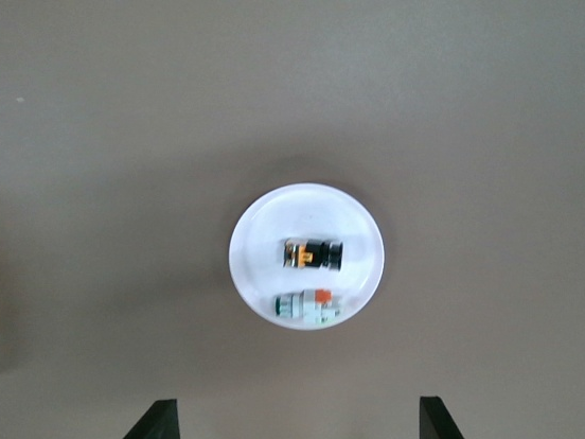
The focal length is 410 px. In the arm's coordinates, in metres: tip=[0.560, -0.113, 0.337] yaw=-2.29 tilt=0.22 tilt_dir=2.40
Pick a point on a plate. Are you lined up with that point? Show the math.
Plate: pixel (298, 211)
Going straight down, the gripper lands at: (314, 210)
Offset right in the picture: about -0.019 m
Offset up in the picture: about -0.001 m
Picture right, in the arm's axes = (cos(yaw), sin(yaw)) = (cos(-2.29), sin(-2.29)) = (-0.659, -0.752)
Picture up, in the arm's axes = (-sin(yaw), cos(yaw)) = (0.752, -0.659)
Move = offset right * picture right + offset up * picture up = -0.019 * (-0.659, -0.752) + (-0.001) * (0.752, -0.659) = (0.012, 0.015) m
Target = tip + move = (0.560, -0.113) + (0.012, 0.015) = (0.572, -0.098) m
Length of the move = sqrt(0.012^2 + 0.015^2) = 0.019 m
Lined up (within 0.02 m)? 0.019 < 0.02, so yes
